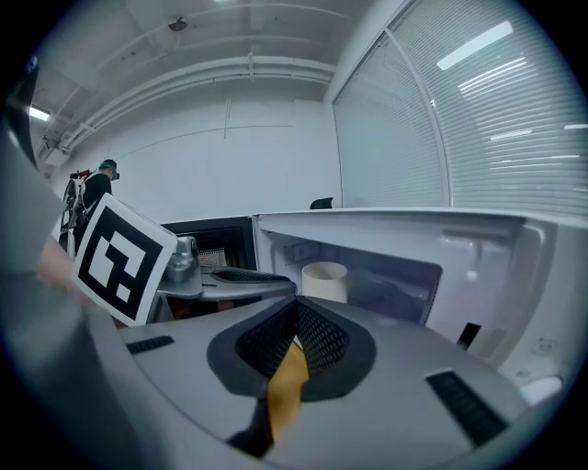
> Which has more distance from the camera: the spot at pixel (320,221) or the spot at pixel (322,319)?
spot at pixel (320,221)
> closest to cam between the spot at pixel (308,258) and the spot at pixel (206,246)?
spot at pixel (206,246)
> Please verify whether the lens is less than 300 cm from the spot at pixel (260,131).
yep
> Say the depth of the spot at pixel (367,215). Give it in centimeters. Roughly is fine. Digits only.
10
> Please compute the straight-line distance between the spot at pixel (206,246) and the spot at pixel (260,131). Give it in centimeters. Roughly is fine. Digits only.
196
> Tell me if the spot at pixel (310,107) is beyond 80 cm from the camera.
yep
